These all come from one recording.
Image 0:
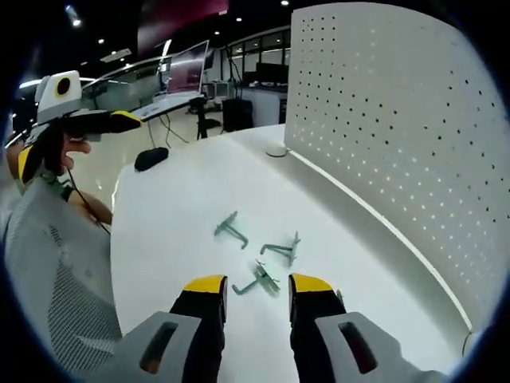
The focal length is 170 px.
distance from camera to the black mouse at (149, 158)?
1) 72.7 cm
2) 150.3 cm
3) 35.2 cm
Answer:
3) 35.2 cm
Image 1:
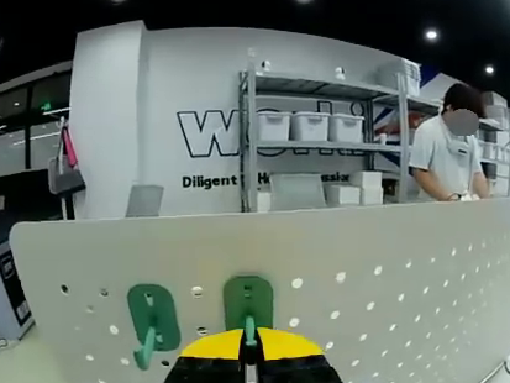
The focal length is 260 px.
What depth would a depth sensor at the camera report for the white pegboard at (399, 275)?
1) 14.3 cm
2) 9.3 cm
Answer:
1) 14.3 cm
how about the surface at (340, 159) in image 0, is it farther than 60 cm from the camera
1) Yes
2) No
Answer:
2) No
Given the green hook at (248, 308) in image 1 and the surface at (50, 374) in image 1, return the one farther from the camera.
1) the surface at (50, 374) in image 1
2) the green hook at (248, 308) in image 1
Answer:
1) the surface at (50, 374) in image 1
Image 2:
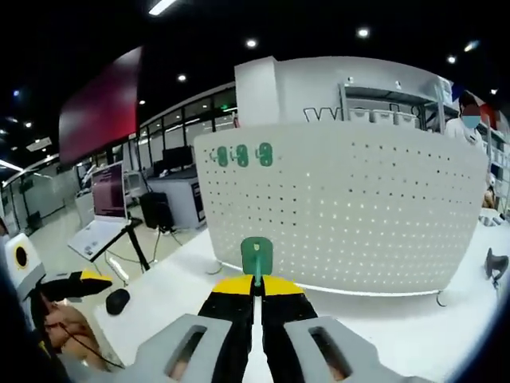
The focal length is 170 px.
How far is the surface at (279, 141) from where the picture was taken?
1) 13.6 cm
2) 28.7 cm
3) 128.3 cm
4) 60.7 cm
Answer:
2) 28.7 cm
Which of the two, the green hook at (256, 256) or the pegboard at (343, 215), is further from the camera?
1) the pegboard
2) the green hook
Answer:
1) the pegboard
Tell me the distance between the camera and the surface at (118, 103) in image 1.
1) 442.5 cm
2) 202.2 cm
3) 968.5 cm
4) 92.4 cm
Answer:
2) 202.2 cm
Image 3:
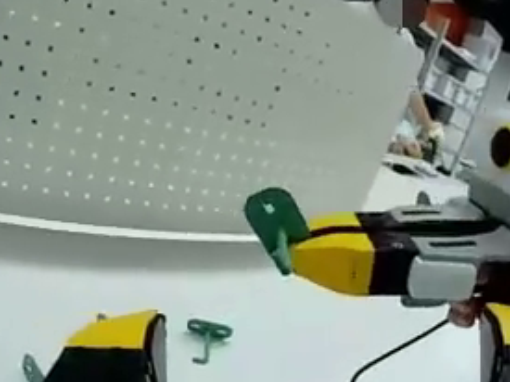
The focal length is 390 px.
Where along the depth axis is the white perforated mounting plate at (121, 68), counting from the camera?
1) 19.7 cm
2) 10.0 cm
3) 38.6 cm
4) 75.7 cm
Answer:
3) 38.6 cm
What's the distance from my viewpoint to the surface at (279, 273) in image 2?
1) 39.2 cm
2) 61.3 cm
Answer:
1) 39.2 cm
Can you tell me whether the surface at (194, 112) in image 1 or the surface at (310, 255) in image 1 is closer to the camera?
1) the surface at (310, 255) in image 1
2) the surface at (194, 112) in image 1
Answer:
1) the surface at (310, 255) in image 1
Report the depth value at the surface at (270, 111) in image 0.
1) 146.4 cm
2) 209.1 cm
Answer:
2) 209.1 cm
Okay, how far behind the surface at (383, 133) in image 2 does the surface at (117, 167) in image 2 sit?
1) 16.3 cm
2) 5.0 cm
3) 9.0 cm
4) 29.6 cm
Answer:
4) 29.6 cm
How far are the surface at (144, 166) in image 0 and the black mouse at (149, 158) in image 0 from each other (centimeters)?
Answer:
2.5 cm
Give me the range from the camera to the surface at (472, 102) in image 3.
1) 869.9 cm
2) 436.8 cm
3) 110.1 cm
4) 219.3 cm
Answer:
2) 436.8 cm
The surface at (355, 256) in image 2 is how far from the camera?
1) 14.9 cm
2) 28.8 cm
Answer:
2) 28.8 cm
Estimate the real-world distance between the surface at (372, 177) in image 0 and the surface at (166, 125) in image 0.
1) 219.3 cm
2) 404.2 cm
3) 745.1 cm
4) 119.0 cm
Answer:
2) 404.2 cm
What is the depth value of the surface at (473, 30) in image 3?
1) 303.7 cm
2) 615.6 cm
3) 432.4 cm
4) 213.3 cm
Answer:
3) 432.4 cm
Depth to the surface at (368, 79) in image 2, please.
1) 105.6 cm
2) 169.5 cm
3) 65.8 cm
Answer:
2) 169.5 cm
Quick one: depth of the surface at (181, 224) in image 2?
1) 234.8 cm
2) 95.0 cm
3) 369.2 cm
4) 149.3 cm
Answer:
1) 234.8 cm
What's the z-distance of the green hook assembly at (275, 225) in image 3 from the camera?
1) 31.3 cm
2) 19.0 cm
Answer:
2) 19.0 cm
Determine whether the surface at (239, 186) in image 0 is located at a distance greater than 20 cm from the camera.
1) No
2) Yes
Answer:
2) Yes
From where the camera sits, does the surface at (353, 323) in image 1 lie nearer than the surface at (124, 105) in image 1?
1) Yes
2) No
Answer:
1) Yes
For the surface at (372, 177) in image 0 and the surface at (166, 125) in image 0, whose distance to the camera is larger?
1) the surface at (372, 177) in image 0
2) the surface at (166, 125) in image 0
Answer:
2) the surface at (166, 125) in image 0
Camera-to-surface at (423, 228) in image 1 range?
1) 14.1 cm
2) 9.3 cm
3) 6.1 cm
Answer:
1) 14.1 cm
